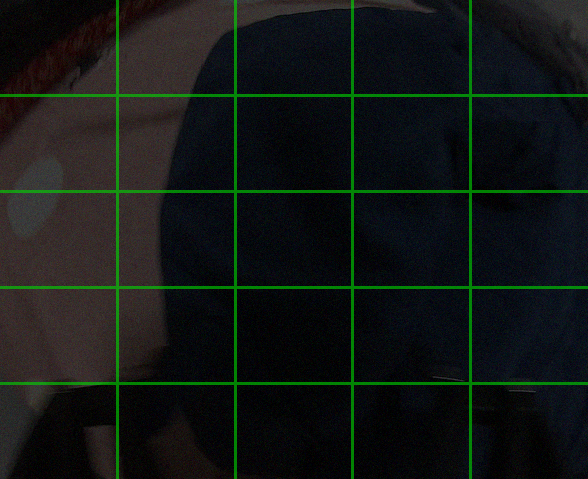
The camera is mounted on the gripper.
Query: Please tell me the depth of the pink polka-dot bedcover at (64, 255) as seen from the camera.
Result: 15.0 cm
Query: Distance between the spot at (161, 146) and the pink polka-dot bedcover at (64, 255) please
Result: 10.8 cm
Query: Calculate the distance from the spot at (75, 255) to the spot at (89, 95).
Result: 15.9 cm
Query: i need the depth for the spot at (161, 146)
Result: 17.6 cm
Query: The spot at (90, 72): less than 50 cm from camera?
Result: Yes
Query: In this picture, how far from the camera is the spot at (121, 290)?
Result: 15.0 cm
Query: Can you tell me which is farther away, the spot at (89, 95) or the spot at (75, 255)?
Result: The spot at (89, 95)
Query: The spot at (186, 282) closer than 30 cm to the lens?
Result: Yes
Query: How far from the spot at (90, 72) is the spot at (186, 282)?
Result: 26.6 cm
